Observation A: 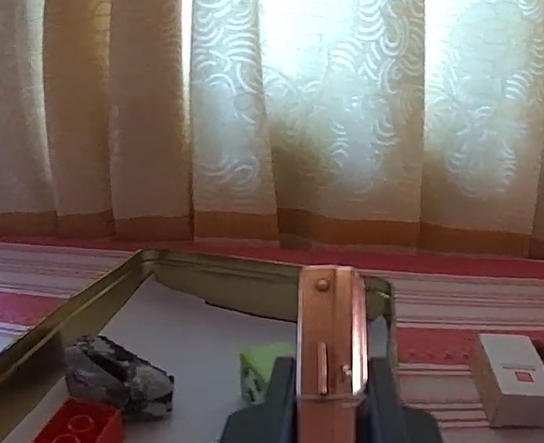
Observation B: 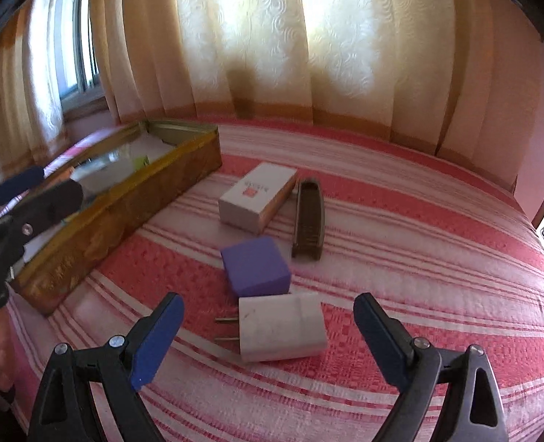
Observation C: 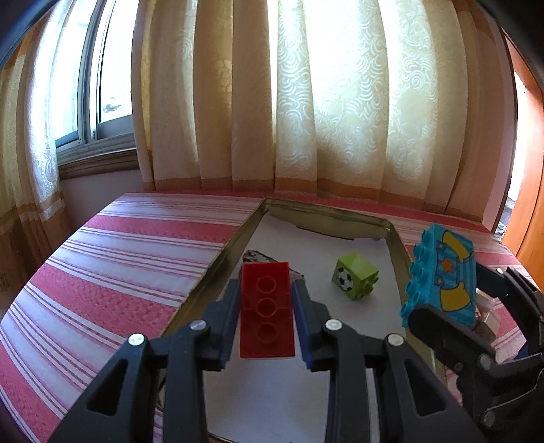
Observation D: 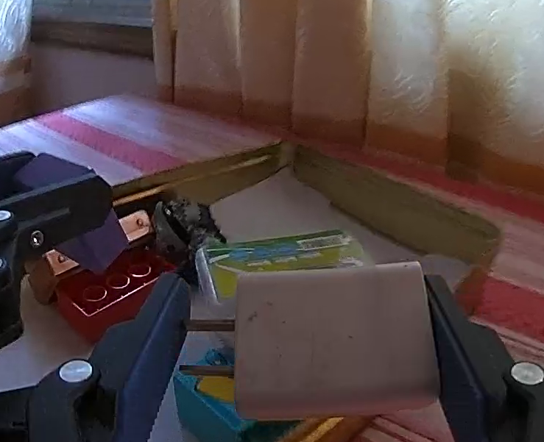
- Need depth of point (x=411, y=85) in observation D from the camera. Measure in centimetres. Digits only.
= 42.4
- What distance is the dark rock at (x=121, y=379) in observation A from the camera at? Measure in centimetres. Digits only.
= 21.9
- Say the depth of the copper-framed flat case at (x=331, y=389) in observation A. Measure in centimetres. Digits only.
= 10.0
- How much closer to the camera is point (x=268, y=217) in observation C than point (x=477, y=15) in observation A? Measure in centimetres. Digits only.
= 11.8
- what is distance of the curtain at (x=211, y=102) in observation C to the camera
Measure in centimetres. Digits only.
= 33.7
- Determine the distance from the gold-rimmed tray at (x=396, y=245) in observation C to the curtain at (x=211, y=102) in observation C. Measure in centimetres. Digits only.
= 40.1
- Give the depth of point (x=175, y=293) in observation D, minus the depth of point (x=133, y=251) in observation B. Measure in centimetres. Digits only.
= -6.0
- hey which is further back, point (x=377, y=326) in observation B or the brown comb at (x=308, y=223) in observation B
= brown comb at (x=308, y=223) in observation B
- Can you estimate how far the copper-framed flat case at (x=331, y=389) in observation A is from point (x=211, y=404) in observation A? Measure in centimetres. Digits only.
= 17.2
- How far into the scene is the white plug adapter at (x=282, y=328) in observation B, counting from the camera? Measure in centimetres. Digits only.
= 11.0
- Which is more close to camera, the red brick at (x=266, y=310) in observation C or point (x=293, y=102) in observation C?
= red brick at (x=266, y=310) in observation C
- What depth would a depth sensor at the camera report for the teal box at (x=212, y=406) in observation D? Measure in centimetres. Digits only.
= 15.7
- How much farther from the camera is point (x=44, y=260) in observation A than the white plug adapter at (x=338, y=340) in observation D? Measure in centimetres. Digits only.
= 35.1
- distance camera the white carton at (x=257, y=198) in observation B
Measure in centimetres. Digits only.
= 18.4
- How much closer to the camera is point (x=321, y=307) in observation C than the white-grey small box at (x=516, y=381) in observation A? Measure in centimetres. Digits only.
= 14.9
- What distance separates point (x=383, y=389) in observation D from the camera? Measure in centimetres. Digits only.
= 9.3
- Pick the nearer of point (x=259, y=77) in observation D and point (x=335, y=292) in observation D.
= point (x=335, y=292) in observation D
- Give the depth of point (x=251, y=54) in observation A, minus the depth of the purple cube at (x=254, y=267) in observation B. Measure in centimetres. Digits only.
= 29.4
